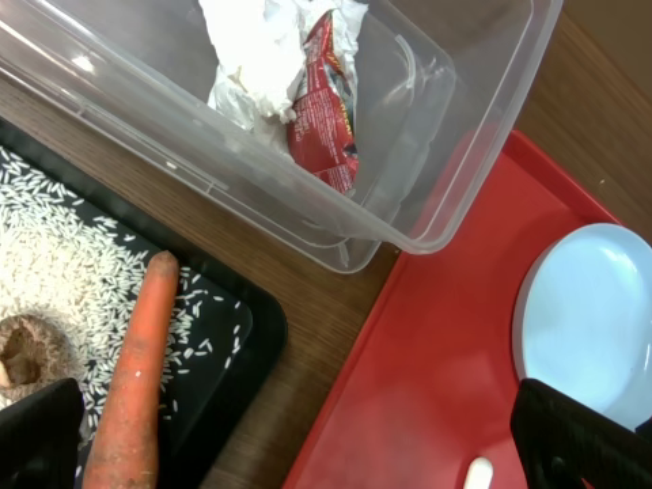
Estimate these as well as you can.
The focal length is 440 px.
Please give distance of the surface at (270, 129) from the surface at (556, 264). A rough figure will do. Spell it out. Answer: Eleven inches.
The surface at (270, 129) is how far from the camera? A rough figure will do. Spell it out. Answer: Ten inches.
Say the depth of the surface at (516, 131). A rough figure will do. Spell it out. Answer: Fourteen inches.
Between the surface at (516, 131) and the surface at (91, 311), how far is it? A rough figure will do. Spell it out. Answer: Thirteen inches.
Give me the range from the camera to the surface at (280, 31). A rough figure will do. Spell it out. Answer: Nine inches.
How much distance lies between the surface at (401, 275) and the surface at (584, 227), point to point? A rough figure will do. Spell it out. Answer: Seven inches.
